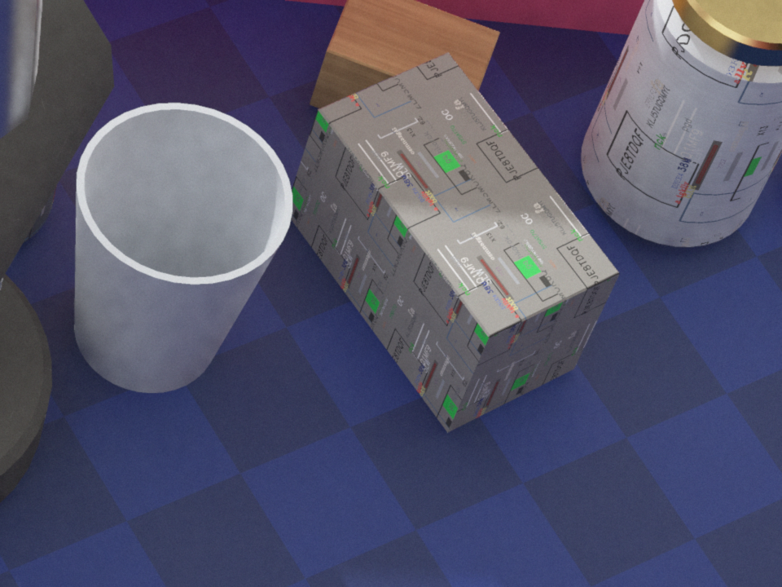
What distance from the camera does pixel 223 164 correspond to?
1.385 metres

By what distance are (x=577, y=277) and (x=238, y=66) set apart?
207mm

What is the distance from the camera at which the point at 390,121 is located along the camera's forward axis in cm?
141.9

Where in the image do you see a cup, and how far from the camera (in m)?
[173,222], 1.417 m

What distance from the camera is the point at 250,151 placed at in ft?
4.499

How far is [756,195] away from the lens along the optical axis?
1495 millimetres

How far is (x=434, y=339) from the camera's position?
1.410 metres

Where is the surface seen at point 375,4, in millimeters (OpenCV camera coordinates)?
(-7, -125, 1496)

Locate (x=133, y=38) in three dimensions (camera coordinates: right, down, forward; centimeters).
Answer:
(-11.2, -11.1, 151.0)

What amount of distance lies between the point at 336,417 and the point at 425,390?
1.54 inches

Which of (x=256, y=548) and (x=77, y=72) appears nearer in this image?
(x=77, y=72)

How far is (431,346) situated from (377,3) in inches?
6.70

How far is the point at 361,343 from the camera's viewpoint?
1448 millimetres

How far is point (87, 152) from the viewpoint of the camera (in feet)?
4.416

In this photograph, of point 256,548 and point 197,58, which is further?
point 197,58

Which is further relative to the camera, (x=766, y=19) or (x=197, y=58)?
(x=197, y=58)

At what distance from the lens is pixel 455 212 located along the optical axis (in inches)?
55.14

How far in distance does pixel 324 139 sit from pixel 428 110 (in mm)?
45
